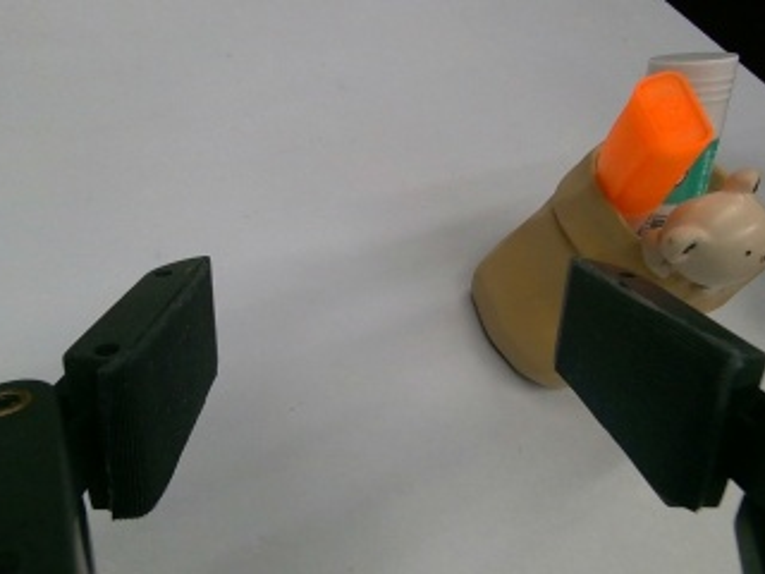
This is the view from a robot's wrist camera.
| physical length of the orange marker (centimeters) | 3.8 |
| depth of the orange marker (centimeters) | 13.6 |
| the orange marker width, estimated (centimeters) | 2.4 |
